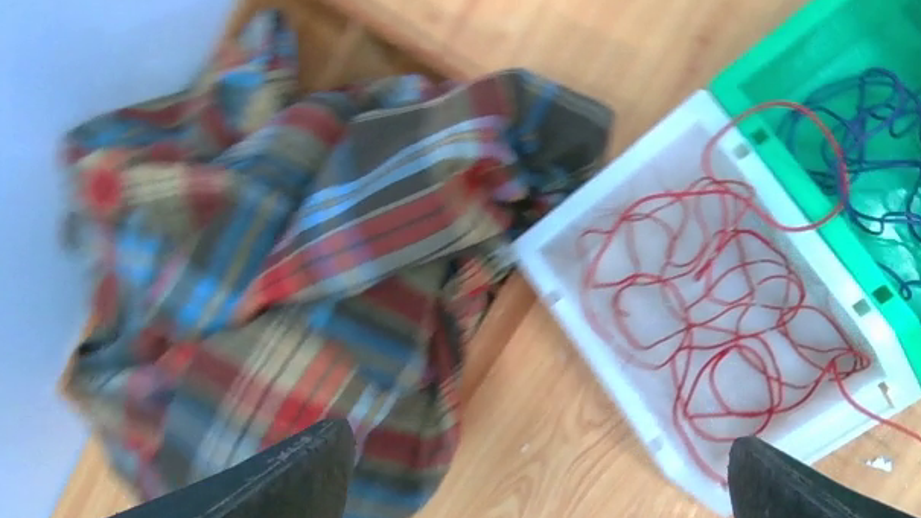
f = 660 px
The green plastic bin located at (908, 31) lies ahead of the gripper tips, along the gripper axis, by 0.270 meters.
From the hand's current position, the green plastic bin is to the right.
